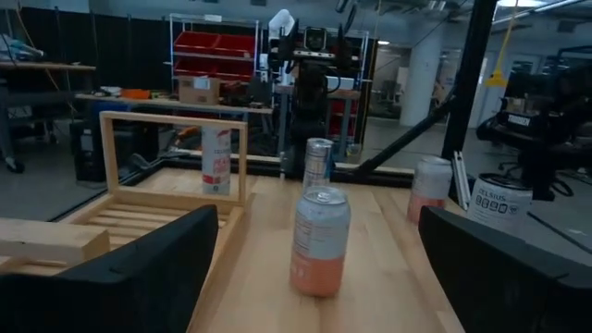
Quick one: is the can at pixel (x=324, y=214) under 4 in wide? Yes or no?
yes
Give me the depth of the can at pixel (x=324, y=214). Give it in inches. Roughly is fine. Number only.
13
